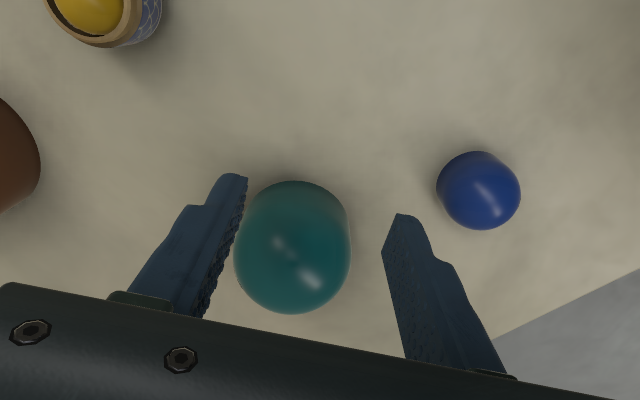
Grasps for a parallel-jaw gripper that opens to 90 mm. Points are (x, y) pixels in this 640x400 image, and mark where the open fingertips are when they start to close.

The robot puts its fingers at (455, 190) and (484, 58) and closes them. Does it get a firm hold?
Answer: No

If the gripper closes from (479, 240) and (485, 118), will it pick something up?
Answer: Yes

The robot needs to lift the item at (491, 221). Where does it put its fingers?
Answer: [[429, 217], [519, 151]]

